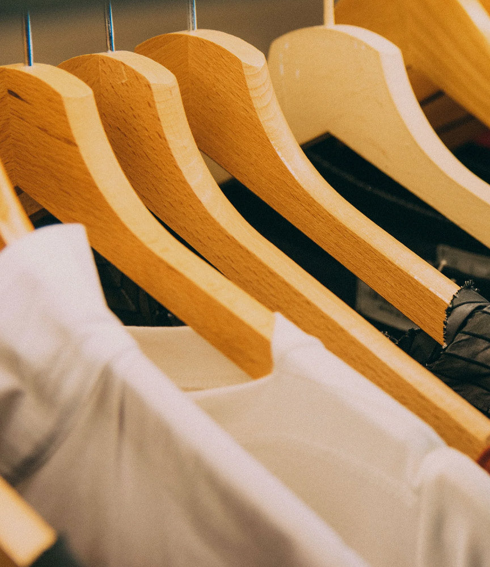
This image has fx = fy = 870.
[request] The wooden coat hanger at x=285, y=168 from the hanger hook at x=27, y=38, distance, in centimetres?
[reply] 11.9 cm
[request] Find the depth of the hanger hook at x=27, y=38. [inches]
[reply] 13.5 in
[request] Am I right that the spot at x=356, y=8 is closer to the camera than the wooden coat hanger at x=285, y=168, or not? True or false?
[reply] False
